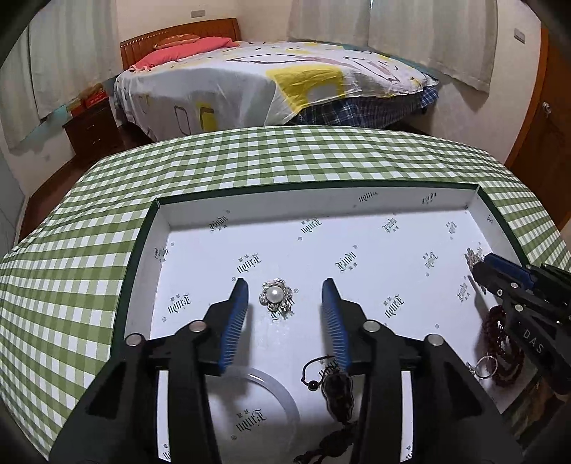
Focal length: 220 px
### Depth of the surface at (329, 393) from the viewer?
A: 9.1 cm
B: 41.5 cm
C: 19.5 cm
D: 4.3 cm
A: 9.1 cm

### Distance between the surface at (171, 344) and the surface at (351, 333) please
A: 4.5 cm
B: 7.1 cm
B: 7.1 cm

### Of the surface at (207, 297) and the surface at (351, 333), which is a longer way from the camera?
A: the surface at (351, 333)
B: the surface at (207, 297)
B: the surface at (207, 297)

